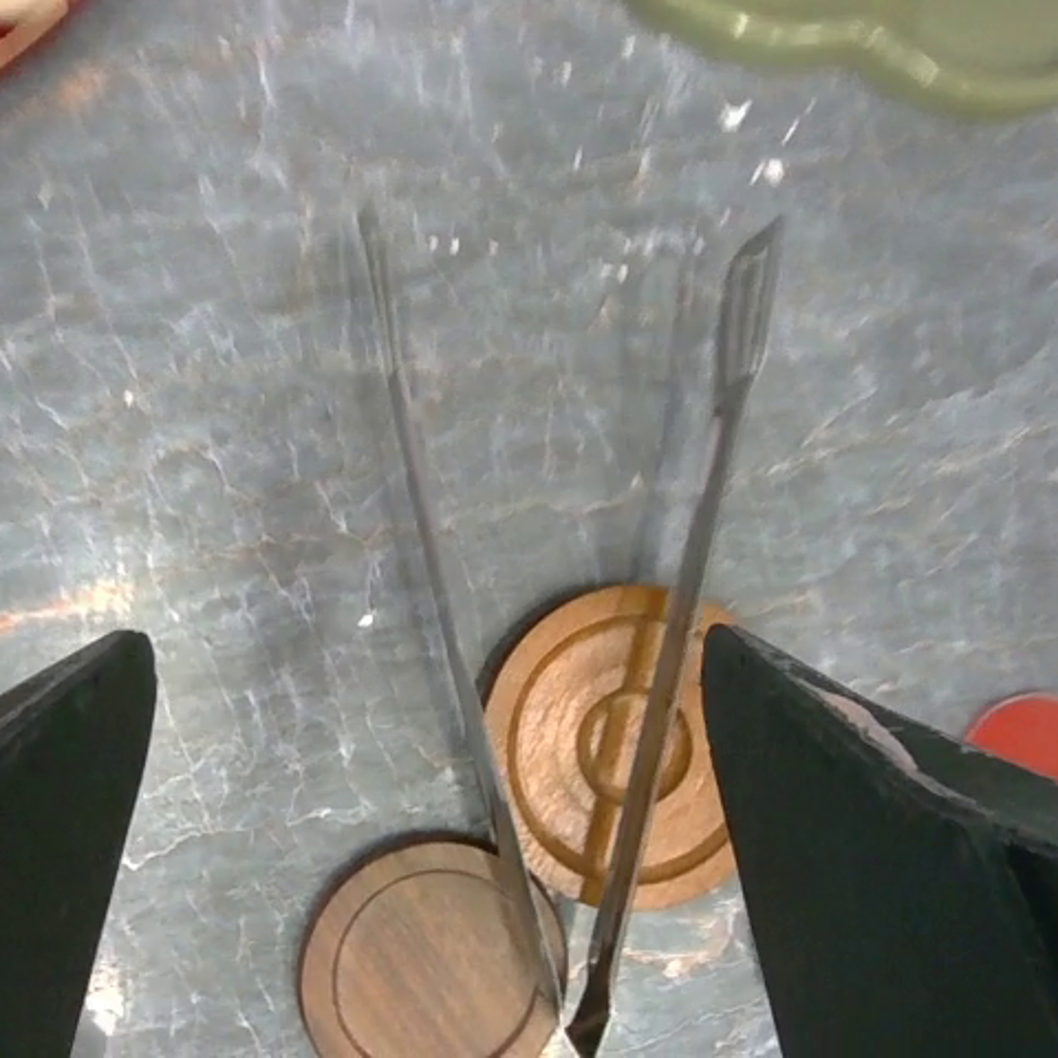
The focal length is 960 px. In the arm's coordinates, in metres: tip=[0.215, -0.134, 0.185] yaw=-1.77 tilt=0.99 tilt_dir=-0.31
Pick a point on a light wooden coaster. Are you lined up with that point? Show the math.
Light wooden coaster: pixel (600, 728)
Where the gripper would land, going straight down: (347, 637)
Offset right in the picture ≈ 0.085 m
Offset up in the picture ≈ -0.032 m
Picture right, in the arm's axes = (cos(yaw), sin(yaw)) = (cos(-1.77), sin(-1.77)) = (-0.198, -0.980)
Picture up, in the arm's axes = (-sin(yaw), cos(yaw)) = (0.980, -0.198)
Move = offset right * picture right + offset up * picture up = 0.085 * (-0.198, -0.980) + (-0.032) * (0.980, -0.198) = (-0.048, -0.077) m
Goal = tip + move = (0.215, -0.134) + (-0.048, -0.077) = (0.167, -0.211) m
Length of the move = sqrt((-0.048)^2 + (-0.077)^2) = 0.091 m
Lined up (within 0.02 m)? 0.091 >= 0.02, so no
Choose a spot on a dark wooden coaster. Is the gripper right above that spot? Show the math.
Dark wooden coaster: pixel (424, 959)
Where the gripper would land, going straight down: (347, 637)
Offset right in the picture ≈ 0.024 m
Offset up in the picture ≈ -0.105 m
Picture right, in the arm's axes = (cos(yaw), sin(yaw)) = (cos(-1.77), sin(-1.77)) = (-0.198, -0.980)
Picture up, in the arm's axes = (-sin(yaw), cos(yaw)) = (0.980, -0.198)
Move = offset right * picture right + offset up * picture up = 0.024 * (-0.198, -0.980) + (-0.105) * (0.980, -0.198) = (-0.108, -0.003) m
Goal = tip + move = (0.215, -0.134) + (-0.108, -0.003) = (0.107, -0.137) m
Length of the move = sqrt((-0.108)^2 + (-0.003)^2) = 0.108 m
Lined up (within 0.02 m)? 0.108 >= 0.02, so no
